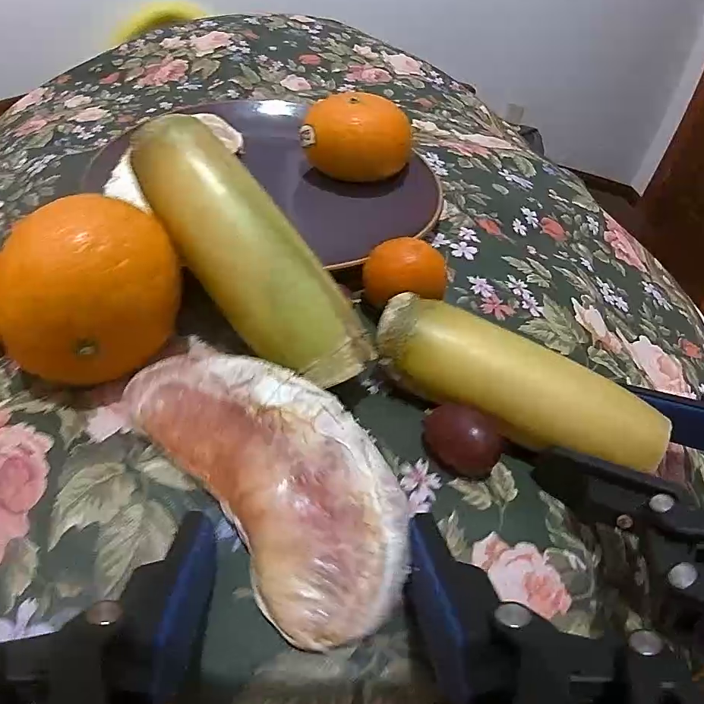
Prompt: If an editor dragged the two together until they overlapped, respecting occlusion by depth, which of the small orange at pixel (355, 134) or the peeled pomelo segment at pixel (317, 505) would stay fully visible?
Response: the peeled pomelo segment

Prompt: Pulled directly away from the camera, would the peeled pomelo segment lead the way ahead of the small orange at pixel (355, 134)?
Response: no

